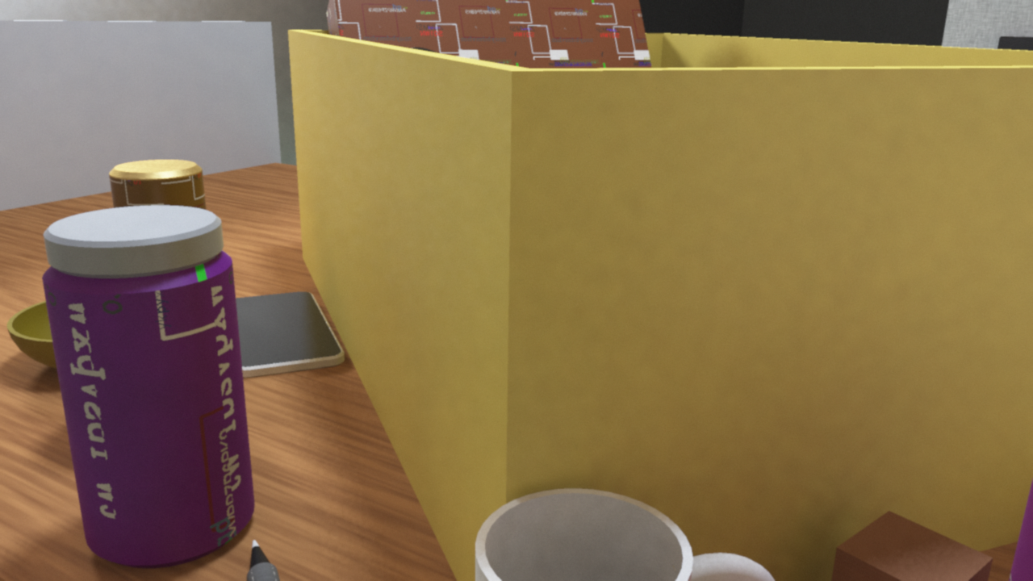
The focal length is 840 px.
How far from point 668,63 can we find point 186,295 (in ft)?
2.22

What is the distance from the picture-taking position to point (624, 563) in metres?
0.29

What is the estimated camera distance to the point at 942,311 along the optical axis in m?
0.34

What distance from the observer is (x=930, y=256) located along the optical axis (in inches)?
12.89

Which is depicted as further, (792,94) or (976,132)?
(976,132)

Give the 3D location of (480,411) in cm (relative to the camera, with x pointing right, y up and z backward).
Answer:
(-1.3, -4.4, -31.0)

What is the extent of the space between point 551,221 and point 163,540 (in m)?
0.23

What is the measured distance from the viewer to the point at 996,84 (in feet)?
1.03

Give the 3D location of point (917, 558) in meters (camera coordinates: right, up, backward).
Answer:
(0.149, -0.099, -0.312)

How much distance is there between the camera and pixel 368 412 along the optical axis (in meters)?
0.52

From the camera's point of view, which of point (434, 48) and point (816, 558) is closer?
point (816, 558)

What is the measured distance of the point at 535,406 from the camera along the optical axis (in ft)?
0.93

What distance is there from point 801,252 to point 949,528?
0.562 feet

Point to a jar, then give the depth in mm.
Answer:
(150, 381), 341 mm

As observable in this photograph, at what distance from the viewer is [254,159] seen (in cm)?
134.6

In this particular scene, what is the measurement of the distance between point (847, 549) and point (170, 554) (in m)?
0.28

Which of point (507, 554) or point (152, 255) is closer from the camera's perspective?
point (507, 554)

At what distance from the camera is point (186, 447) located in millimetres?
356
